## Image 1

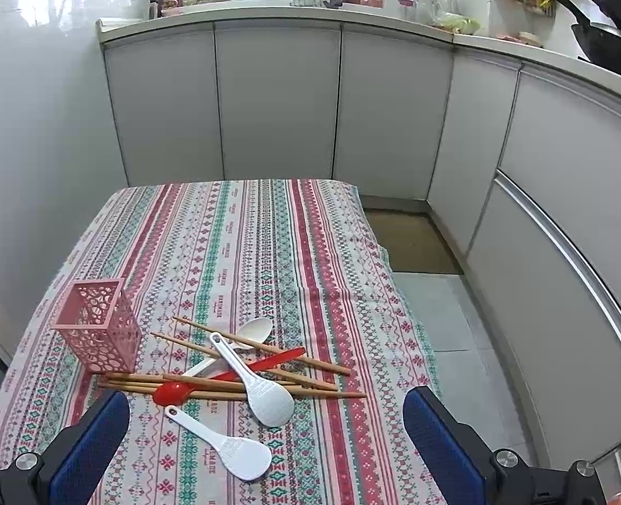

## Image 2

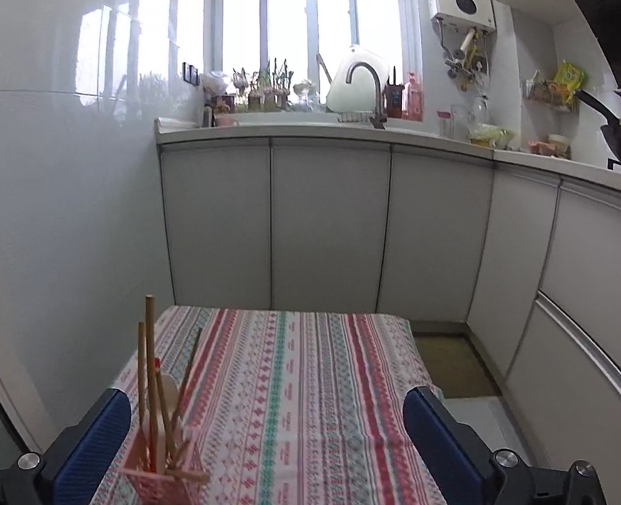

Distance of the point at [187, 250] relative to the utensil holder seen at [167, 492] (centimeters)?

100.4 centimetres.

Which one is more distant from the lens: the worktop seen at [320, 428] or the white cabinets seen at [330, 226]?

The white cabinets.

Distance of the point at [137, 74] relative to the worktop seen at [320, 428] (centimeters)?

108.3 centimetres.

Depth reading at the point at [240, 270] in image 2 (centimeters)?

119.2 centimetres.

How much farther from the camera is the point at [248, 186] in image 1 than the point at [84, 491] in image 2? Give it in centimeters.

69.8 centimetres.

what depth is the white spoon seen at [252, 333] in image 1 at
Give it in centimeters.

40.3 centimetres.

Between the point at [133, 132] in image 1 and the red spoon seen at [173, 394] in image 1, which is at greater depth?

The point at [133, 132] in image 1.

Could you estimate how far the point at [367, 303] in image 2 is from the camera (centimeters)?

122.6 centimetres.

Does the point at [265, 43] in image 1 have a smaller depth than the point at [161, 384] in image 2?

No.

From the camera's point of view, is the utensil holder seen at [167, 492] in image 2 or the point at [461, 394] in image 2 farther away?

The point at [461, 394] in image 2.

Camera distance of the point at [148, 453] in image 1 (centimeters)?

26.9 centimetres.

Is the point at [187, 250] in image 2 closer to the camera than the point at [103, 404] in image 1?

No.

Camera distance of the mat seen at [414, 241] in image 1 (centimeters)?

120.8 centimetres.

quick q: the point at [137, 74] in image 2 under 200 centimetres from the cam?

Yes.

